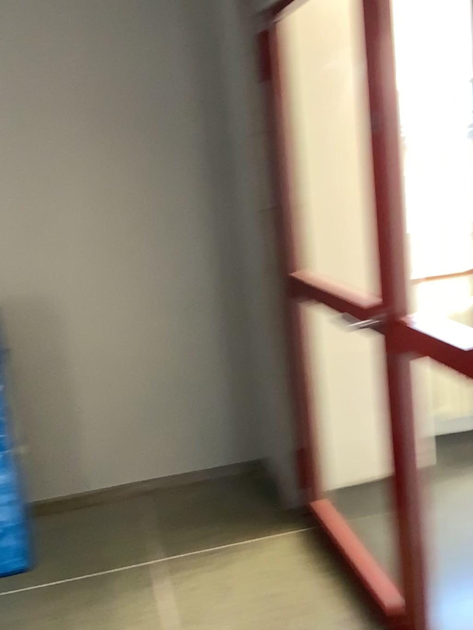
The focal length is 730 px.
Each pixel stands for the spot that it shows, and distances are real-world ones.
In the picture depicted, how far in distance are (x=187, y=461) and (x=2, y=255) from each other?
1.35m

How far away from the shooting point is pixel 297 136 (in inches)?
123

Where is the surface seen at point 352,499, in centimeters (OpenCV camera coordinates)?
(52, 84, 333)

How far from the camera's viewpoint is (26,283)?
11.0ft

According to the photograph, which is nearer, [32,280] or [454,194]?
[32,280]

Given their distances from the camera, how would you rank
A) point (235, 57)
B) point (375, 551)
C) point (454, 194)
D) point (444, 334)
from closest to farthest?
point (444, 334) < point (375, 551) < point (235, 57) < point (454, 194)

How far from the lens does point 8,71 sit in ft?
10.4

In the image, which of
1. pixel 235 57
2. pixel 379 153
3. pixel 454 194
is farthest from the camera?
pixel 454 194

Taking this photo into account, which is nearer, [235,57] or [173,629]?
[173,629]

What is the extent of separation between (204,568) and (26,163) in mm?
1898

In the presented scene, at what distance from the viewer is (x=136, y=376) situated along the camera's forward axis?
354 cm

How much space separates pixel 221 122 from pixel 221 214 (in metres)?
0.43

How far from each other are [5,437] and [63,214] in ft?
3.43

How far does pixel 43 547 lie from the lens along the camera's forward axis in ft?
10.4

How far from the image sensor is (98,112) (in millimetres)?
3285

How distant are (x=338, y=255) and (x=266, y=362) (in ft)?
2.29

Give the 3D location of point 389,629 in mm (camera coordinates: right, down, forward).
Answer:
(494, 1016, 2372)

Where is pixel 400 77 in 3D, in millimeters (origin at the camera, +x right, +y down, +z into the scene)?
(489, -711, 2192)

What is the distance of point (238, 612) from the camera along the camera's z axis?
8.43ft

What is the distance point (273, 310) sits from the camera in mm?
3303

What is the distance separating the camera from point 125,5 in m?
3.22

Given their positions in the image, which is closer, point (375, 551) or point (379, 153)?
point (379, 153)

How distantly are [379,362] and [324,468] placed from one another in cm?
57
